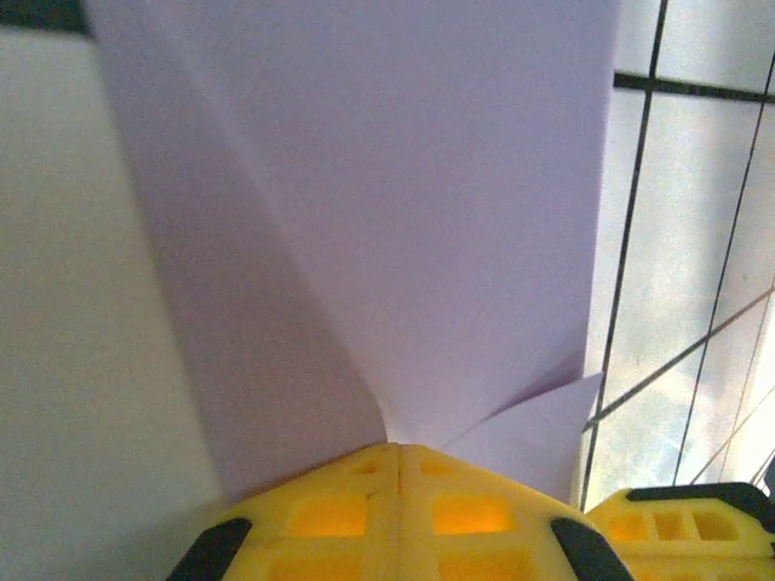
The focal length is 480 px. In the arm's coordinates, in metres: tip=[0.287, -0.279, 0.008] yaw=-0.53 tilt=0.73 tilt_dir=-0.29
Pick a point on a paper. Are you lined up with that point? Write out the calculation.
Paper: pixel (425, 218)
Spot straight below the gripper: (389, 465)
Error right in the image ≈ 0.007 m
Error up in the image ≈ 0.048 m
Image right, in the arm's axes = (cos(yaw), sin(yaw)) = (cos(-0.53), sin(-0.53)) = (0.863, -0.506)
Image up, in the arm's axes = (-sin(yaw), cos(yaw)) = (0.506, 0.863)
Move = error right × image right + error up × image up = 0.007 × (0.863, -0.506) + 0.048 × (0.506, 0.863) = (0.030, 0.038) m
Target = tip + move = (0.287, -0.279) + (0.030, 0.038) = (0.317, -0.241) m
Distance to move = √(0.030² + 0.038²) = 0.048 m
Lined up (within 0.02 m)? 0.048 ≥ 0.02, so no
